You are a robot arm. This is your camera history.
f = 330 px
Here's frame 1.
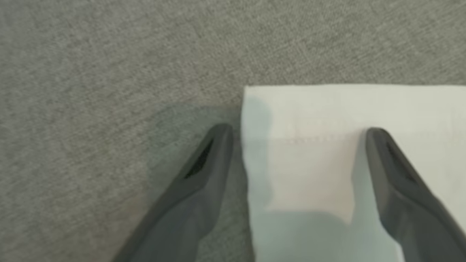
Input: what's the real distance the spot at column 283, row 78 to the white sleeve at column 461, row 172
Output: I'd say 6.5 cm.
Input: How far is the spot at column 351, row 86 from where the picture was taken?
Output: It's about 10.4 cm away.
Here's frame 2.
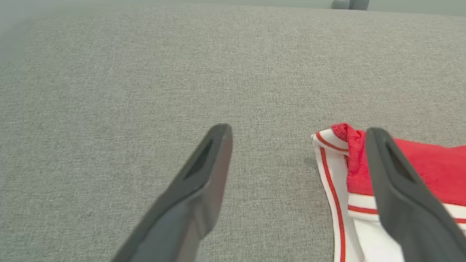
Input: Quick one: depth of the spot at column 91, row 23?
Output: Somewhere near 41.3 cm.
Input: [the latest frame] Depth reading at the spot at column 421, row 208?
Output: Approximately 6.9 cm.
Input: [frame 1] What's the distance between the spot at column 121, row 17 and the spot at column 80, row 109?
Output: Roughly 3.2 cm.
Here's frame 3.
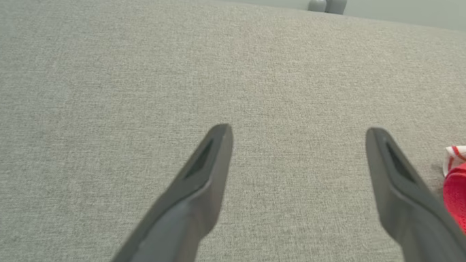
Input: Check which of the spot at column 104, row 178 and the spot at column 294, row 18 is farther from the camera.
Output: the spot at column 294, row 18
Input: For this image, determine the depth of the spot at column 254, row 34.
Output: About 36.6 cm from the camera.
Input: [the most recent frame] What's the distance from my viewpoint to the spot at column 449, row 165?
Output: It's about 24.9 cm away.
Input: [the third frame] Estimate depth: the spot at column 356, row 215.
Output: It's 23.6 cm away.
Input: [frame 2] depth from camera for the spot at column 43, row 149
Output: 29.3 cm or so.
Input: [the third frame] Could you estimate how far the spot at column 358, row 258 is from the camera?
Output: Roughly 21.8 cm from the viewpoint.
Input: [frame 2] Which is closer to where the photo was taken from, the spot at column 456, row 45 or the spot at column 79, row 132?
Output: the spot at column 79, row 132
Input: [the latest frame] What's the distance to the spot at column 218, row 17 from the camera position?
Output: The camera is 38.7 cm from the spot at column 218, row 17.
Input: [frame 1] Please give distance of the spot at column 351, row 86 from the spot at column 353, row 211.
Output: 4.0 cm or so.
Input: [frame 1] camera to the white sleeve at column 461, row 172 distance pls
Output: 9.8 cm from the camera.
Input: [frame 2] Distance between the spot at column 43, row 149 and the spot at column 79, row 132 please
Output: It comes to 2.9 cm.
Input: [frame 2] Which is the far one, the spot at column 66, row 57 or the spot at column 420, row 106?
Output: That would be the spot at column 66, row 57.
